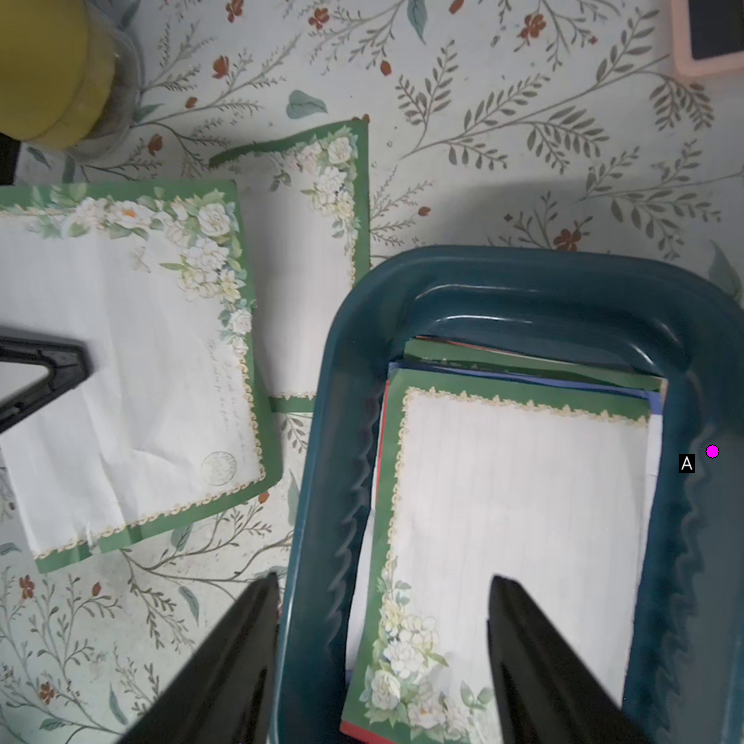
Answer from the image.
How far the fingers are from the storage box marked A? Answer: roughly 14.2 centimeters
